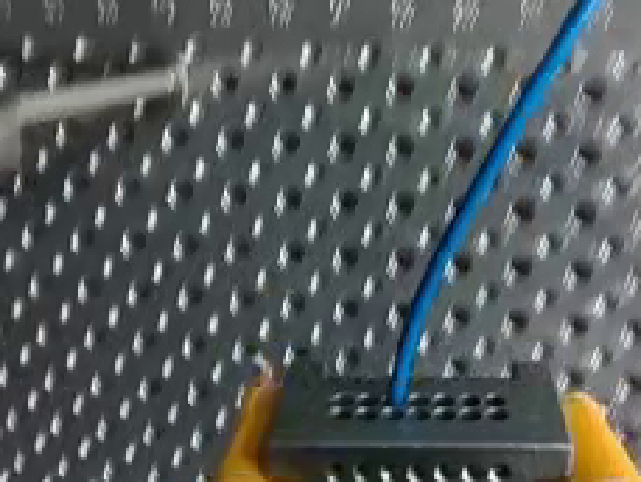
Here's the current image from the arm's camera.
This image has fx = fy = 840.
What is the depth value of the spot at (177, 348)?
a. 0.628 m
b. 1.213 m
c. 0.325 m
c. 0.325 m
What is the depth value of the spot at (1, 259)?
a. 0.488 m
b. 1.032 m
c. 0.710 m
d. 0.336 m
d. 0.336 m
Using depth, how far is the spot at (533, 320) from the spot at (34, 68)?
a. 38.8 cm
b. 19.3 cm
b. 19.3 cm
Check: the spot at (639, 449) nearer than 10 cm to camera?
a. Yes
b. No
b. No
